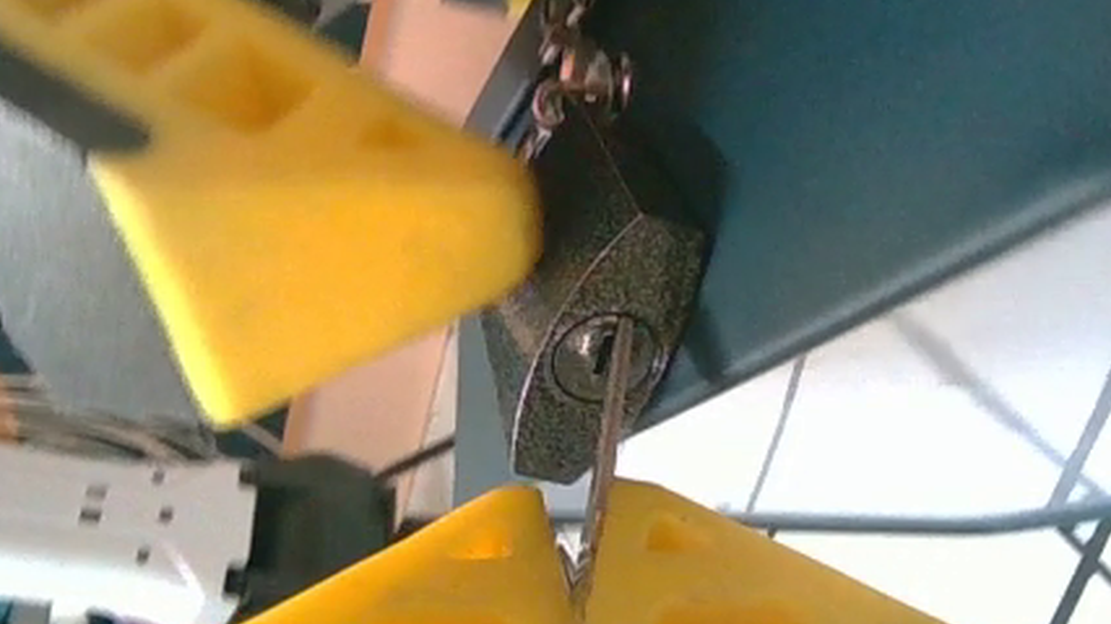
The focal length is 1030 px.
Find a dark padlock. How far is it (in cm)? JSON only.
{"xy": [620, 237], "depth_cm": 9.5}
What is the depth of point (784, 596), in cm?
7.0
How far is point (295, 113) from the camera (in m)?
0.096
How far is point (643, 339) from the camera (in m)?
0.099
